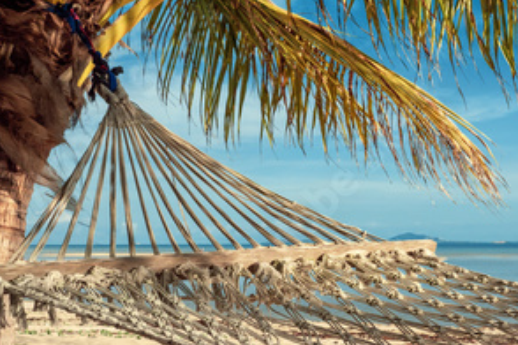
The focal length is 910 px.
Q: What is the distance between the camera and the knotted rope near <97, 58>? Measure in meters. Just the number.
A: 2.02
